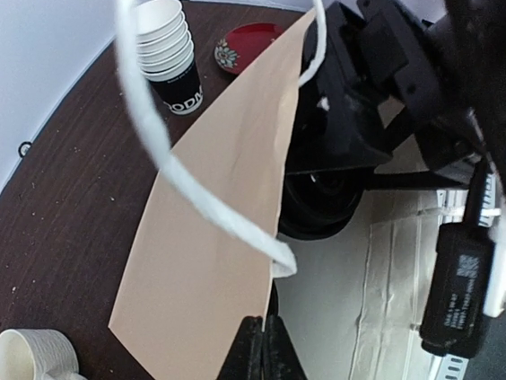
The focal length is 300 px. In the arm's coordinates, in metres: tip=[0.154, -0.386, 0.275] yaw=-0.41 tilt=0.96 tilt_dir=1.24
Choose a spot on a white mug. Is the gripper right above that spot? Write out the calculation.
White mug: pixel (27, 353)
Going straight down, the gripper lands at: (285, 332)
Gap right in the image ≈ -0.322 m
Gap up in the image ≈ -0.071 m
Image right, in the arm's axes = (cos(yaw), sin(yaw)) = (cos(-0.41), sin(-0.41)) = (0.917, -0.399)
Image up, in the arm's axes = (-sin(yaw), cos(yaw)) = (0.399, 0.917)
Move = gap right × image right + gap up × image up = -0.322 × (0.917, -0.399) + (-0.071) × (0.399, 0.917) = (-0.324, 0.063) m
Goal = tip + move = (0.154, -0.386) + (-0.324, 0.063) = (-0.170, -0.323) m
Length of the move = √((-0.324)² + 0.063²) = 0.330 m
Lined up (within 0.02 m)? 0.330 ≥ 0.02, so no
